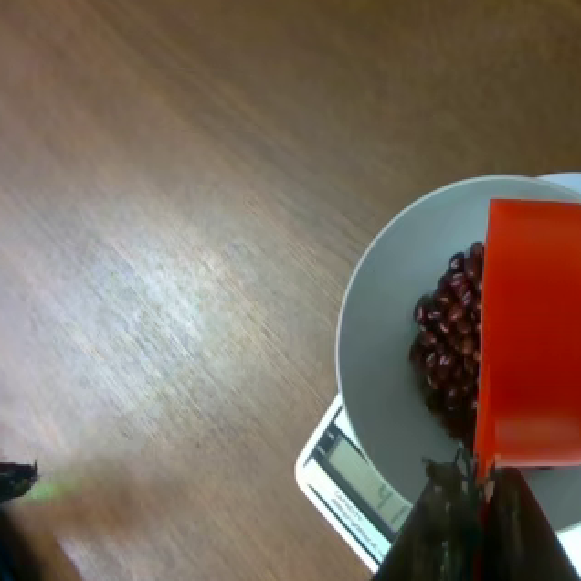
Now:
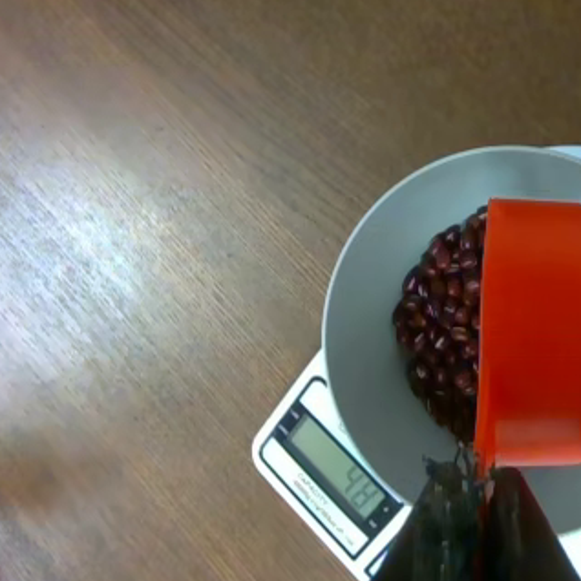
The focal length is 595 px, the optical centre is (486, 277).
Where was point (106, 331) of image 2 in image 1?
[174, 367]
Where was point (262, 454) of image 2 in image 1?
[304, 474]
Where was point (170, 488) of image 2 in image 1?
[228, 509]
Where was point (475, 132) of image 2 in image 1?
[485, 168]
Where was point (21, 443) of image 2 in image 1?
[105, 469]
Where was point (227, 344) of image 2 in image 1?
[274, 374]
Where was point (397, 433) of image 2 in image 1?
[408, 445]
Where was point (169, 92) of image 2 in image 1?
[222, 153]
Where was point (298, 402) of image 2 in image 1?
[333, 424]
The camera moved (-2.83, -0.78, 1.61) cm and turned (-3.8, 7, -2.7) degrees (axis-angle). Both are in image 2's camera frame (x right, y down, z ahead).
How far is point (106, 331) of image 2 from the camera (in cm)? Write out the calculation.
Same point in image 1: (174, 367)
Lens distortion: small
With the camera's turn undone = (174, 367) rotated by (3.8, -7, 2.7) degrees = (74, 315)
Parallax in x = 74 - 106 = -32 px
Pixels from centre = 74 - 486 = -412 px
Depth = (focal length · move right - pixels from centre · move ahead) / parallax = (595 · (-2.83) - (-412) · 1.61) / (-32) = (-1683.85 - (-663.32)) / (-32) = -1020.53 / (-32) = 31.9 cm
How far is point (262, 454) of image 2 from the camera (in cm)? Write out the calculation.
Same point in image 1: (304, 474)
Lens distortion: small
With the camera's turn undone = (304, 474) rotated by (3.8, -7, 2.7) degrees = (217, 429)
Parallax in x = 217 - 262 = -45 px
Pixels from centre = 217 - 486 = -269 px
Depth = (focal length · move right - pixels from centre · move ahead) / parallax = (595 · (-2.83) - (-269) · 1.61) / (-45) = (-1683.85 - (-433.09)) / (-45) = -1250.76 / (-45) = 27.8 cm
